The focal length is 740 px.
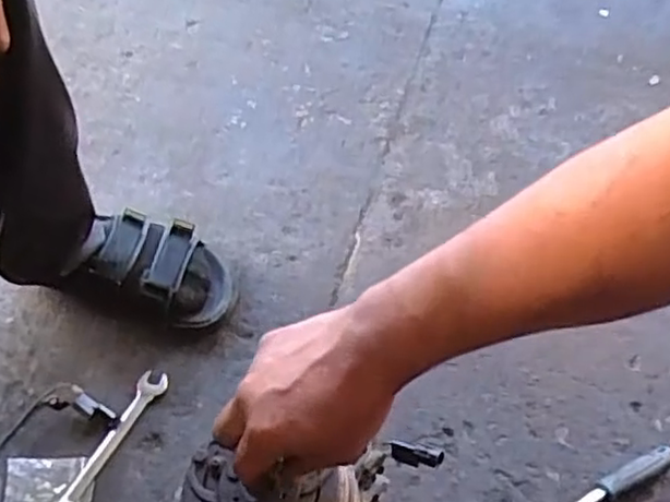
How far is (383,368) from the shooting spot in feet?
1.375

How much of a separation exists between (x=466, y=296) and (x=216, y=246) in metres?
0.517

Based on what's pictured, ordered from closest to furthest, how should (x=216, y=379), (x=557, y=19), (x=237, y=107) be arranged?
(x=216, y=379), (x=237, y=107), (x=557, y=19)

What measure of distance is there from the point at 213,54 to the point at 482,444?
655mm

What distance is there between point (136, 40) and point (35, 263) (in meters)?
0.464

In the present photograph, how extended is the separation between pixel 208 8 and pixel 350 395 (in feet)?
2.776

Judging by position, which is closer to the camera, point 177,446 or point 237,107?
point 177,446

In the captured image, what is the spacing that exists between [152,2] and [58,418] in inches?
25.81

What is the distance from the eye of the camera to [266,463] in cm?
44.2

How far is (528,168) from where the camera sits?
933mm

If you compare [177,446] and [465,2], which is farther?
[465,2]

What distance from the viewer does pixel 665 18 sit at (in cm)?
110.0

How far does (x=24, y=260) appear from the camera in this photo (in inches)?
28.49

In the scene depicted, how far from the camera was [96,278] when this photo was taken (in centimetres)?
75.4

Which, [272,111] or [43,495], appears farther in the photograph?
[272,111]

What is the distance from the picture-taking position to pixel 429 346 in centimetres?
41.3

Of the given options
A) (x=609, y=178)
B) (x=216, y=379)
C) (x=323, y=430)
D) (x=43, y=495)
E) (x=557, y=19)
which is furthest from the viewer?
(x=557, y=19)

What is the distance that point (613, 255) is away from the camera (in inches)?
14.05

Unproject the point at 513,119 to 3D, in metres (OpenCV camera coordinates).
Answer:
(0.242, -0.178, 0.991)

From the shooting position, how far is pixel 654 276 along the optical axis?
0.364m

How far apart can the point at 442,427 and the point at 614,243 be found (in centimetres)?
43.5

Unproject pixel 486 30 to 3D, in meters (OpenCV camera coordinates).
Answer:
(0.226, -0.330, 1.096)

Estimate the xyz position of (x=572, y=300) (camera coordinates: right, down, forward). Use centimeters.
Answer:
(12.5, 2.6, 38.4)
